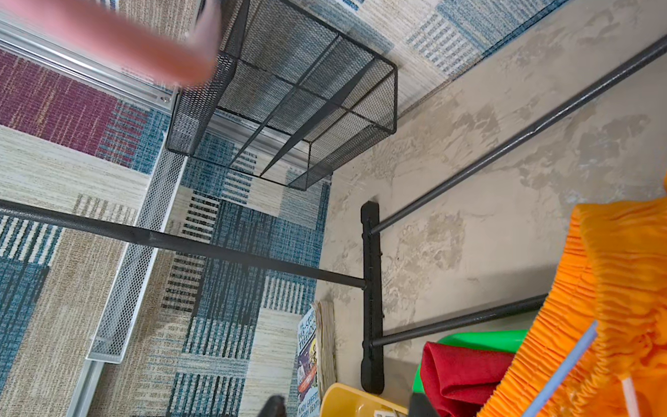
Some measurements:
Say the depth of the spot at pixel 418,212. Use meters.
0.560 m
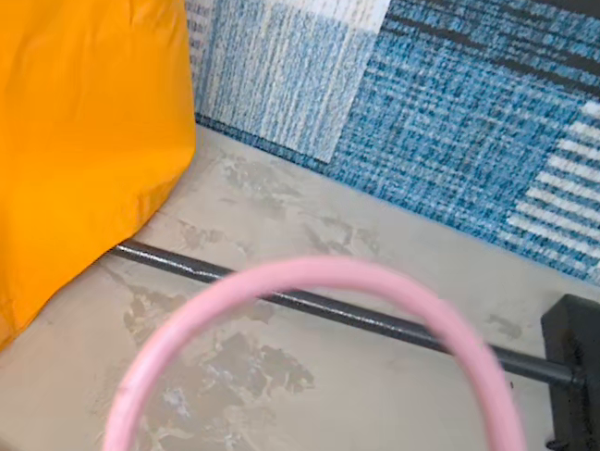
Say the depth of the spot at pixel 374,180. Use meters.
0.576 m
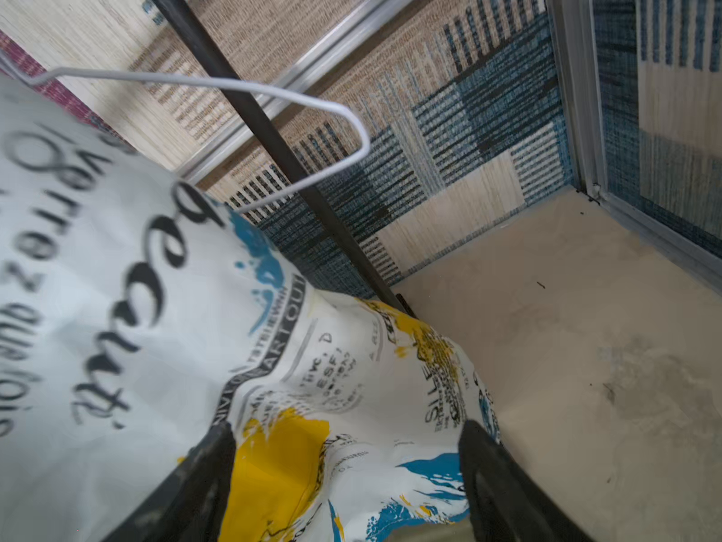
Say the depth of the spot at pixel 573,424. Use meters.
0.345 m
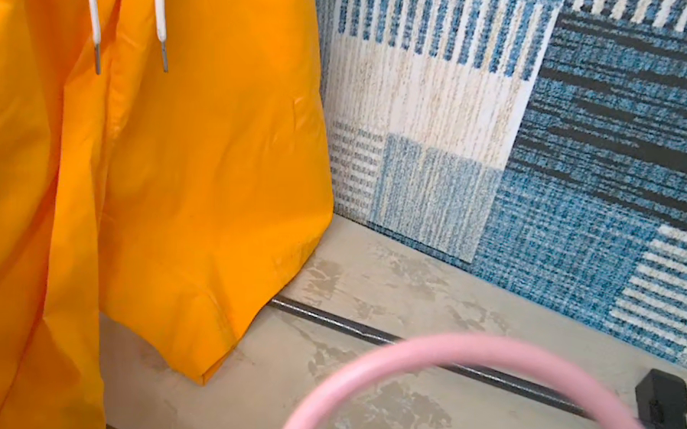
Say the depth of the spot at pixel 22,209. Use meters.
0.325 m
